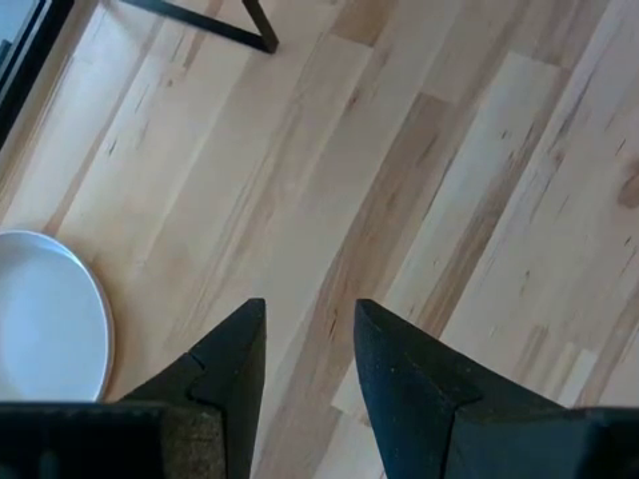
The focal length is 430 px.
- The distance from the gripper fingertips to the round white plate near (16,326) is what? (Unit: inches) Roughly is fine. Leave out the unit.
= 14
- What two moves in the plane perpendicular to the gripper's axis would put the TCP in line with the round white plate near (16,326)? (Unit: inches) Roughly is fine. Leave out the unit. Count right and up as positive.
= -9, -5
